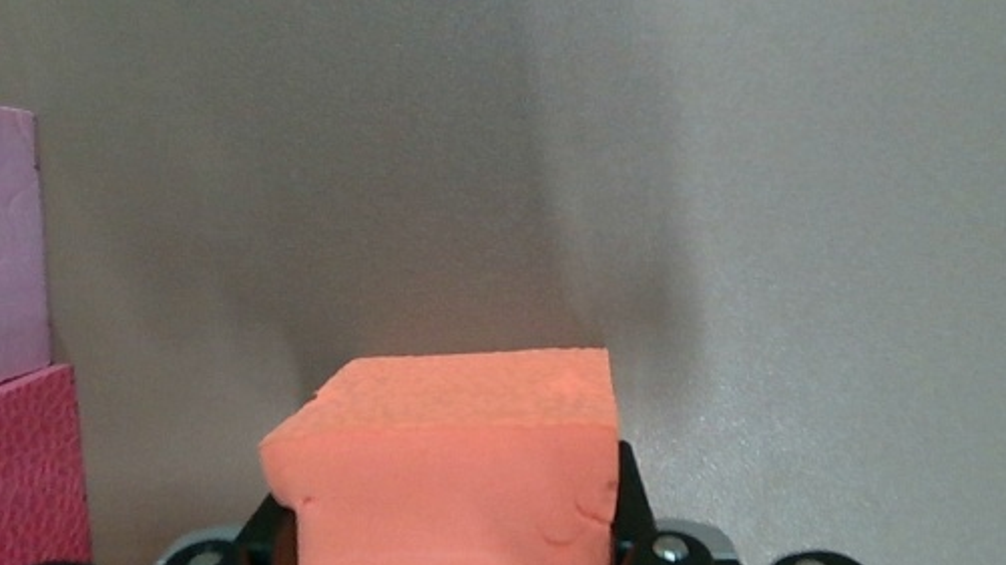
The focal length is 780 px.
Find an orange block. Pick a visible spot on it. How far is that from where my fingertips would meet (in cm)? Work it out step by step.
Where the fingertips would meet: at (465, 477), depth ≈ 16.4 cm
Orange block: at (452, 481), depth ≈ 12.4 cm
Ahead = object depth − fingertip depth = 12.4 − 16.4 = -4.0 cm
Right of the fingertips ≈ 0.1 cm
Down from the fingertips ≈ -1.4 cm
Total distance = √(ahead² + right² + down²) = √((-4.0)² + 0.1² + (-1.4)²) = 4.2 cm
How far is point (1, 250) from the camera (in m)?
0.174
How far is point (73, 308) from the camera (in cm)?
18.9
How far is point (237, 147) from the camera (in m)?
0.186
